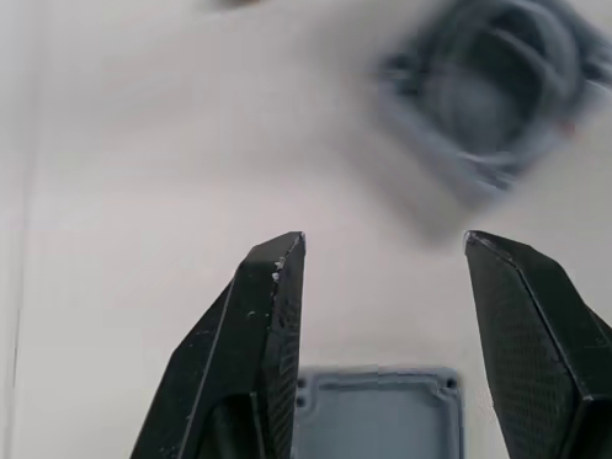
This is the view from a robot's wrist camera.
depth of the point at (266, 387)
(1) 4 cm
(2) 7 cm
2
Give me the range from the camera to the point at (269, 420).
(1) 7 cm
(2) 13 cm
1
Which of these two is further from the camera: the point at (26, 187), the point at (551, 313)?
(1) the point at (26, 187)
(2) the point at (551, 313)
1
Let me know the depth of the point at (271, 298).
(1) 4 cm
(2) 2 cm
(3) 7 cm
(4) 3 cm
3
